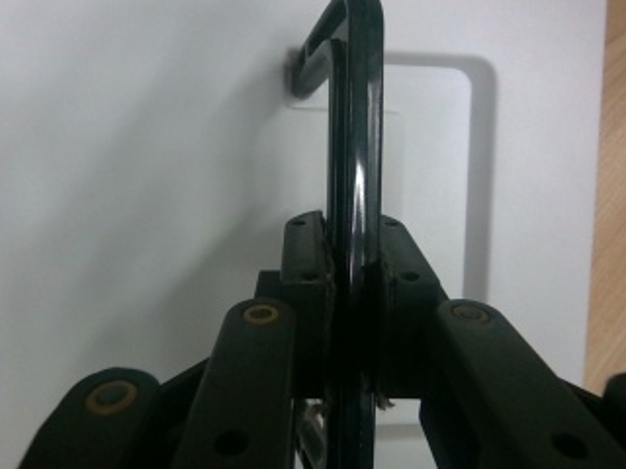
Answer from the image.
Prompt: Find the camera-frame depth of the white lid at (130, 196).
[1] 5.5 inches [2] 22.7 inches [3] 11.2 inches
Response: 1

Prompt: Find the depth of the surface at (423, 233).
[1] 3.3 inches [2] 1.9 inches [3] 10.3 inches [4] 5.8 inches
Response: 4

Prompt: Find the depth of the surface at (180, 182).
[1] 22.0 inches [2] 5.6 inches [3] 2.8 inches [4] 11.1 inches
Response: 2

